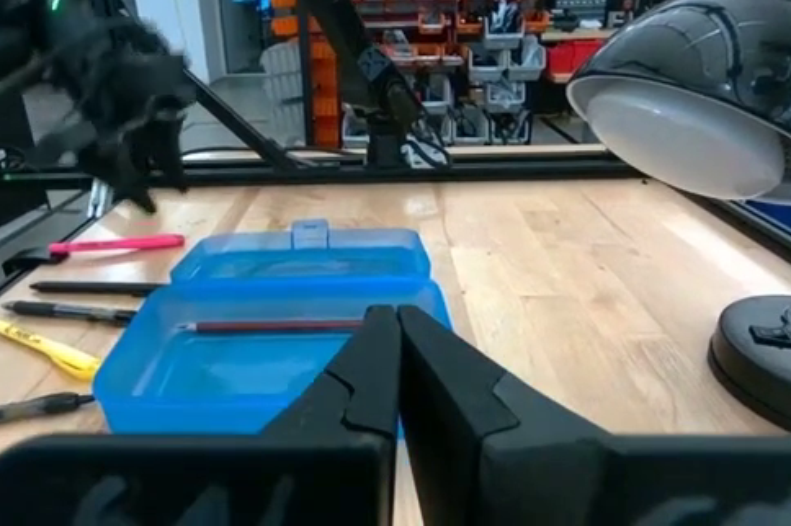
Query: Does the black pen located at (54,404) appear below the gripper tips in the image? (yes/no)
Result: Yes.
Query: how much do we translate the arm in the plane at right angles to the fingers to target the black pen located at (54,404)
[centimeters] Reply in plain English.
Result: Needs 20 centimetres to the left and 17 centimetres down to point at the black pen located at (54,404).
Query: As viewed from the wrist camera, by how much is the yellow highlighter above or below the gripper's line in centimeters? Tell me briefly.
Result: Roughly 16 centimetres down.
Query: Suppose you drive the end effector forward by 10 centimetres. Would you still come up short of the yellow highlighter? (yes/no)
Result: Yes
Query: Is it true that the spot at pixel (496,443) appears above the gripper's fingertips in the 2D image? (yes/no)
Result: No.
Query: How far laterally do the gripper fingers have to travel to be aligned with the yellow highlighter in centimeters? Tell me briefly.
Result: From here, 20 centimetres to the left.
